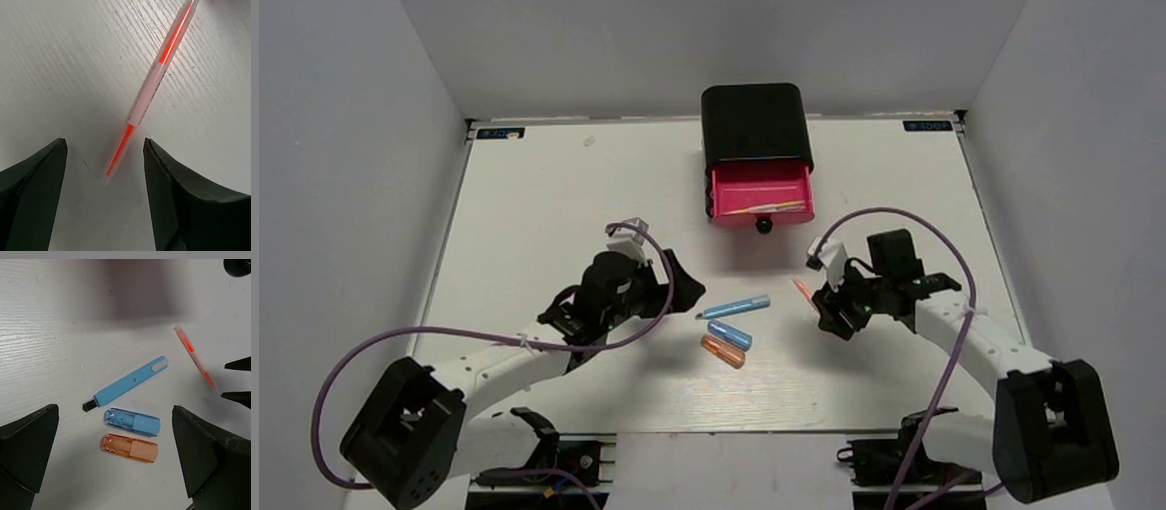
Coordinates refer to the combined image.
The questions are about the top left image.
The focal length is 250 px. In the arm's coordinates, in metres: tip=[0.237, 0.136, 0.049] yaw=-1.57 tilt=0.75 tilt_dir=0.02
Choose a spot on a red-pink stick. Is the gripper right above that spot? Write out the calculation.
Red-pink stick: at (156, 78)
Where the gripper would land: (107, 132)
Offset right in the image ≈ 0.034 m
Offset up in the image ≈ 0.040 m
Image right, in the arm's axes = (cos(yaw), sin(yaw)) = (cos(-1.57), sin(-1.57)) = (0.001, -1.000)
Image up, in the arm's axes = (-sin(yaw), cos(yaw)) = (1.000, 0.001)
Move = offset right × image right + offset up × image up = 0.034 × (0.001, -1.000) + 0.040 × (1.000, 0.001) = (0.040, -0.034) m
Goal = tip + move = (0.237, 0.136) + (0.040, -0.034) = (0.277, 0.102) m
Distance to move = √(0.040² + (-0.034)²) = 0.052 m
Lined up (within 0.02 m)? 0.052 ≥ 0.02, so no
